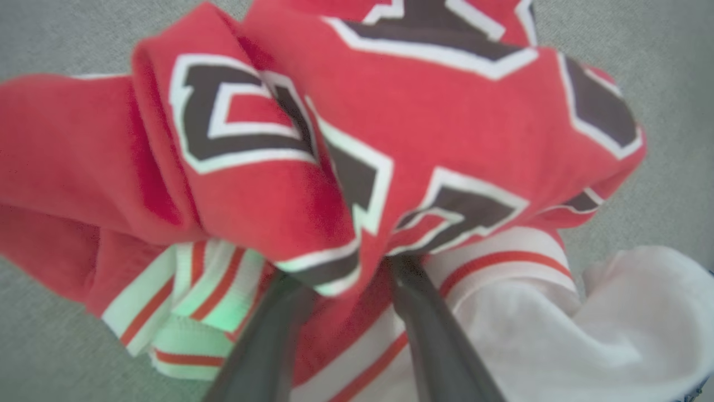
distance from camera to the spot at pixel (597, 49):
15.4 centimetres
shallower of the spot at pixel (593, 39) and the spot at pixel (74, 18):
the spot at pixel (74, 18)
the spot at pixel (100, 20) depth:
12.5 centimetres
